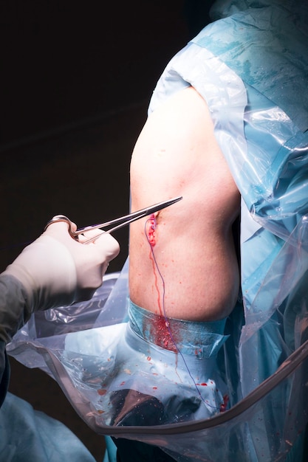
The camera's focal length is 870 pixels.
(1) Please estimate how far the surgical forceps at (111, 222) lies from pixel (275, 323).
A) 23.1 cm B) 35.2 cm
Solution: A
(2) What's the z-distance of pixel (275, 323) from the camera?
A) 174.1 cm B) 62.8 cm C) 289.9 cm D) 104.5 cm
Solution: D
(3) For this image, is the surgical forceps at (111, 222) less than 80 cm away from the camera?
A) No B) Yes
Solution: A
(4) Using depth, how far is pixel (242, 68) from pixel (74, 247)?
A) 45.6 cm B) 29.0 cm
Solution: B
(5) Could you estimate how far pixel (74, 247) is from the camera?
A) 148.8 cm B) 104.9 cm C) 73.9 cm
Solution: B
